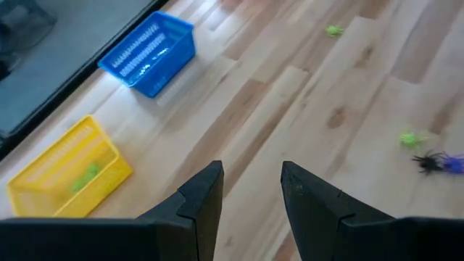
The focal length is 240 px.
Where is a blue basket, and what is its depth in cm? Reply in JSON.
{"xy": [154, 51], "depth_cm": 47.6}
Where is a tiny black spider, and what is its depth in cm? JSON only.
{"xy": [429, 162], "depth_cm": 26.9}
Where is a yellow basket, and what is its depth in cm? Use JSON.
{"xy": [55, 189], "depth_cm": 37.4}
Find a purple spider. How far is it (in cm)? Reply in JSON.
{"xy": [453, 162], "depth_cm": 26.3}
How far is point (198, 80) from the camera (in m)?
0.418
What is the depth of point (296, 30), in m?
0.418
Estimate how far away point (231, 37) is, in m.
0.450
